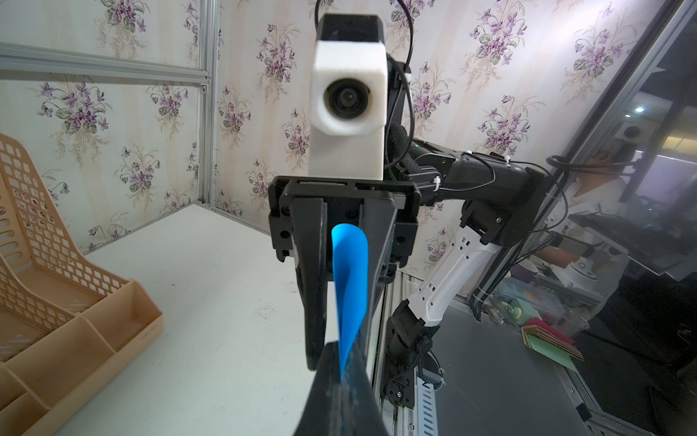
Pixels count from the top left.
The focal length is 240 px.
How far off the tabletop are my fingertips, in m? 0.406
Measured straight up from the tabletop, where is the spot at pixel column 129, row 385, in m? 0.000
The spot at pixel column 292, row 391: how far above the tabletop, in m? 0.000
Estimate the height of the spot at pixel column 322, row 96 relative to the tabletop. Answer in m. 0.483
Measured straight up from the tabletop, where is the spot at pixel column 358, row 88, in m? 0.490
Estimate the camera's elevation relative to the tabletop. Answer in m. 0.492
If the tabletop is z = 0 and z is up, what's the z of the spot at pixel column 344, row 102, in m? 0.483
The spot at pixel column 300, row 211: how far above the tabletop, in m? 0.425
